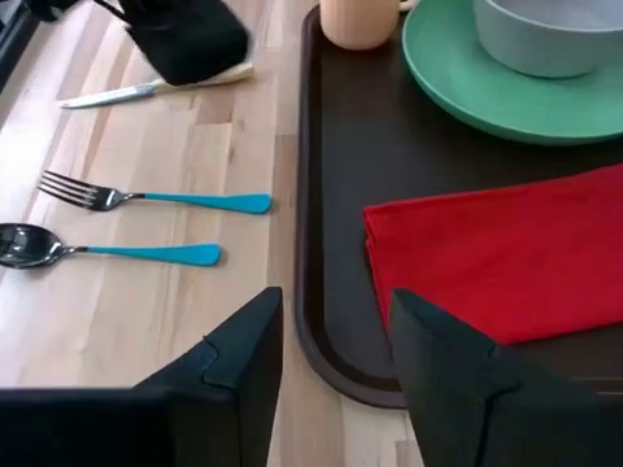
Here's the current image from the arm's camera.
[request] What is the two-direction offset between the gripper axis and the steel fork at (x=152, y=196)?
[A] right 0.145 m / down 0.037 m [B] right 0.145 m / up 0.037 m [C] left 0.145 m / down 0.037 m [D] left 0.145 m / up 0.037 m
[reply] C
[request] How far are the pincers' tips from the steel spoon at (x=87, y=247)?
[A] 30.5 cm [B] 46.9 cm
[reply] A
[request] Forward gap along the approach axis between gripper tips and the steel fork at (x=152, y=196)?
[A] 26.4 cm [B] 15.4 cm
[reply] A
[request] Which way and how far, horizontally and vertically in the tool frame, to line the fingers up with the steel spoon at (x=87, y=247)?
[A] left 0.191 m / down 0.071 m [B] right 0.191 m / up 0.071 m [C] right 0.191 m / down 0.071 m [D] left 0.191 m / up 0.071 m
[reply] A
